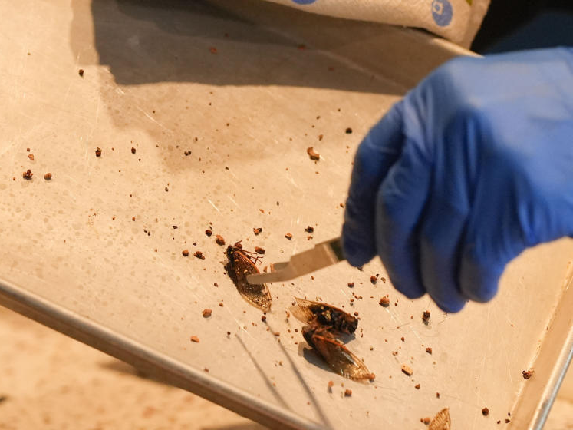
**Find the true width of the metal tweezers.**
0.009 metres

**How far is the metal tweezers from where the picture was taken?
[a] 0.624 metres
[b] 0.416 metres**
[b]

